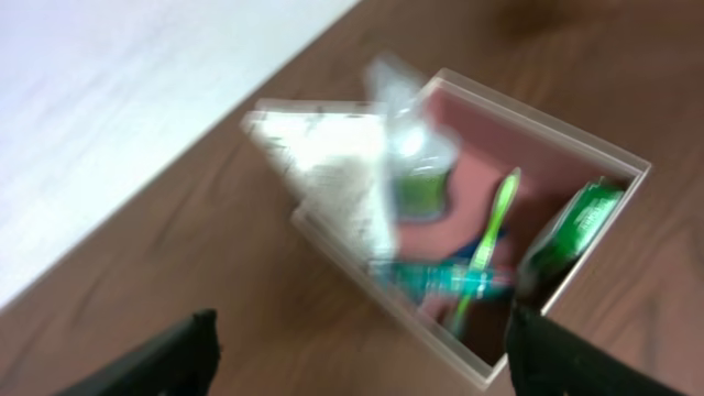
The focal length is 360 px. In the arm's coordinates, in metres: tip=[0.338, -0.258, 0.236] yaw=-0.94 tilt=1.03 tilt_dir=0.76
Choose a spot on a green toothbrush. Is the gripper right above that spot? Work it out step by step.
Green toothbrush: pixel (480, 262)
Going straight down, the gripper lands at: (410, 391)
Offset right in the image: about 0.073 m
Offset up in the image: about 0.107 m
Image right, in the arm's axes = (cos(yaw), sin(yaw)) = (cos(-0.94), sin(-0.94)) = (0.590, -0.808)
Image up, in the arm's axes = (-sin(yaw), cos(yaw)) = (0.808, 0.590)
Move = offset right * image right + offset up * image up = 0.073 * (0.590, -0.808) + 0.107 * (0.808, 0.590) = (0.130, 0.004) m
New position = tip + move = (0.338, -0.258) + (0.130, 0.004) = (0.468, -0.254) m
Length of the move = sqrt(0.130^2 + 0.004^2) = 0.130 m
Lined up (within 0.02 m)? 0.130 >= 0.02, so no
